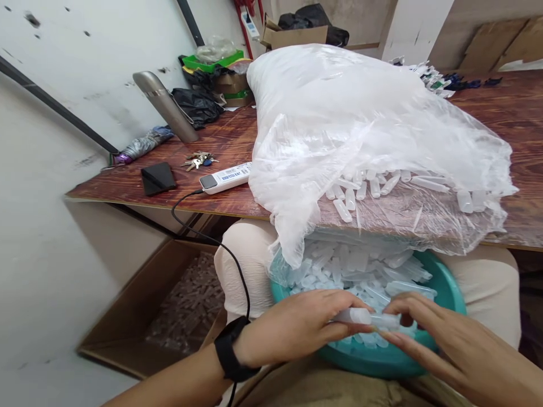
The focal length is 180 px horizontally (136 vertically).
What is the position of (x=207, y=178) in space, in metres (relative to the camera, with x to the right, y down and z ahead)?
(-0.153, -0.079, 0.443)

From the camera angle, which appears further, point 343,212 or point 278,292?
point 343,212

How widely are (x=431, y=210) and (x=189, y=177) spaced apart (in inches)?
22.34

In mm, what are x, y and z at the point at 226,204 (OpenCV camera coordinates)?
(-100, 1, 410)

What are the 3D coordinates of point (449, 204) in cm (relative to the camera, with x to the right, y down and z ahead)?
(33.3, 0.2, 30.5)

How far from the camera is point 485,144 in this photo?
309 millimetres

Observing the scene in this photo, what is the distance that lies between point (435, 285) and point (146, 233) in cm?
93.2

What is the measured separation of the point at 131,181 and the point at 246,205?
1.247 ft

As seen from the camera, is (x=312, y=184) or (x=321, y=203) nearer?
(x=312, y=184)

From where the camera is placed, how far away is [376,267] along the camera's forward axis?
34.2cm

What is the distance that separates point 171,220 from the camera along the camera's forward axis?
90.6 centimetres

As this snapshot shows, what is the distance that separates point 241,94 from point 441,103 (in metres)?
0.827

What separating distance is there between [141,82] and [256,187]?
50.8 centimetres

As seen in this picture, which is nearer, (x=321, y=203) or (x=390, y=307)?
(x=390, y=307)

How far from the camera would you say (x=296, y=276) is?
358 millimetres

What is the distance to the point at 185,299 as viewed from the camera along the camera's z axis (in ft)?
2.976

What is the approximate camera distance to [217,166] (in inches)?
20.88

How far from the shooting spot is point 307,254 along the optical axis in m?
0.381

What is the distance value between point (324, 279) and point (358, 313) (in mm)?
172

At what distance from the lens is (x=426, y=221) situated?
287mm

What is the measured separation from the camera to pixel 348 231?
311mm
